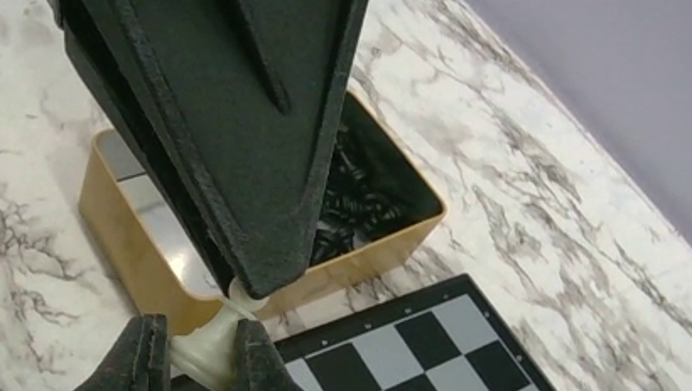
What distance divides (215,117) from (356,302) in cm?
31.6

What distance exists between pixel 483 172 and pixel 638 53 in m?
0.19

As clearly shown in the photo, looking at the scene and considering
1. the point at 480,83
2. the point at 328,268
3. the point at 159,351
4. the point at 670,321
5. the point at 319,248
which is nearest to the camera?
the point at 159,351

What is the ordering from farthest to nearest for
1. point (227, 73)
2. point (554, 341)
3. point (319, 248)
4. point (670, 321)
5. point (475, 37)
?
point (475, 37) > point (670, 321) > point (554, 341) > point (319, 248) > point (227, 73)

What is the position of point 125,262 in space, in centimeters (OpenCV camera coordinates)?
(-11.5, 3.5, 36.9)

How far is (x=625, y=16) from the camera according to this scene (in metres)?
0.67

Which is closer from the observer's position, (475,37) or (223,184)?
(223,184)

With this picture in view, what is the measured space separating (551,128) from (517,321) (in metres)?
0.23

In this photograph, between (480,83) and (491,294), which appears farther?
(480,83)

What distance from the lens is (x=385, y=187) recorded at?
0.50 metres

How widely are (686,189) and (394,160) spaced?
296mm

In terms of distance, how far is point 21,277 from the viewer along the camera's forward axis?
1.167ft

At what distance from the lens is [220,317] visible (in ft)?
0.47

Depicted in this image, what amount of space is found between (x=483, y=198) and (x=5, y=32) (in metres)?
0.36

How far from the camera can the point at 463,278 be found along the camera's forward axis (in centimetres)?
47.3

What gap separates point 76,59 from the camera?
168 mm

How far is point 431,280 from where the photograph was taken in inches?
19.04

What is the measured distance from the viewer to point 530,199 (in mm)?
588

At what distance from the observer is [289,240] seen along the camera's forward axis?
140 millimetres

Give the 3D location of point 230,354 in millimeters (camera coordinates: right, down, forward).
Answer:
(-22, 30, 136)

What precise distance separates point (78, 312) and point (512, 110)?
431 mm

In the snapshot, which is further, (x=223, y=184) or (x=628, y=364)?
(x=628, y=364)

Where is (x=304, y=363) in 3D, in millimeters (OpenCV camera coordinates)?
(-22, 87, 378)
